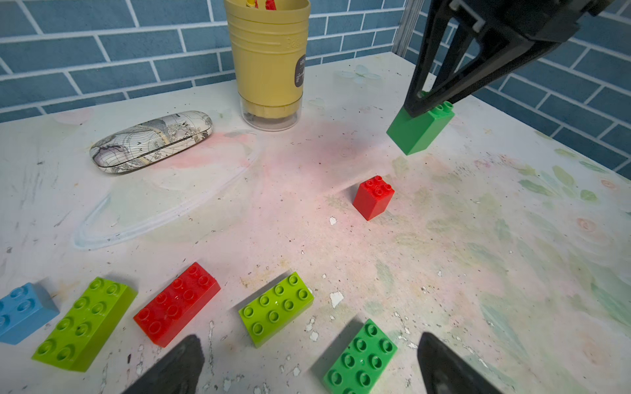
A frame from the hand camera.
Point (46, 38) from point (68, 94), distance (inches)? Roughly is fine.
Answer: 3 in
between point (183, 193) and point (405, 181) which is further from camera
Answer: Point (405, 181)
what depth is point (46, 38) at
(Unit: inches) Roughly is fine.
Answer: 13 in
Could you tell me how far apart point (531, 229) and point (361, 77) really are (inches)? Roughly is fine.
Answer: 18 in
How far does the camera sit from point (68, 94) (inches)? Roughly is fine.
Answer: 15 in
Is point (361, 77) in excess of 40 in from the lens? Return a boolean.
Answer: False
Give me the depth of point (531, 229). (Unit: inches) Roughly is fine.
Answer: 12 in
